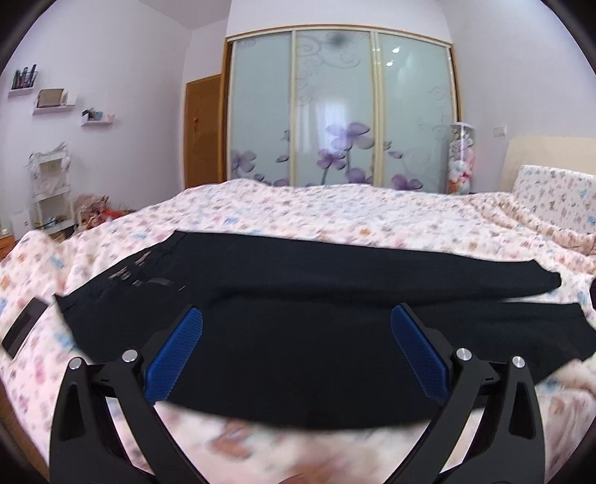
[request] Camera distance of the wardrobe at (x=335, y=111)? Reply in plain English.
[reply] Its depth is about 1919 mm.
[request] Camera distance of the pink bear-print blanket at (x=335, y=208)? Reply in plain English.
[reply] Its depth is about 906 mm.
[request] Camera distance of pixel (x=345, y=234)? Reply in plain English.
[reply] Its depth is about 547 mm.
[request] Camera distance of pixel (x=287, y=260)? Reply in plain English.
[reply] Its depth is about 391 mm.
